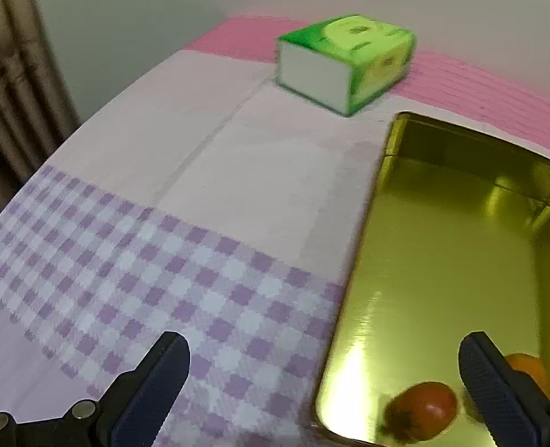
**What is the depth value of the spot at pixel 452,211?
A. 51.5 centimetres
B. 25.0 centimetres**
B

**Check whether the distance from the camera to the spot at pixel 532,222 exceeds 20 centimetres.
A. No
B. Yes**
B

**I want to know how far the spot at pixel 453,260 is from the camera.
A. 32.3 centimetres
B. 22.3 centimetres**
B

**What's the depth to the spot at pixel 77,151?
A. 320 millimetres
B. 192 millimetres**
A

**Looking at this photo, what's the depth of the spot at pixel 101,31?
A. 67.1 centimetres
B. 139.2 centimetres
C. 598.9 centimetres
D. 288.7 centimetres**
A

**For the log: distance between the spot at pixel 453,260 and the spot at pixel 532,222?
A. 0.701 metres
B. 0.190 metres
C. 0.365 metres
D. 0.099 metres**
D

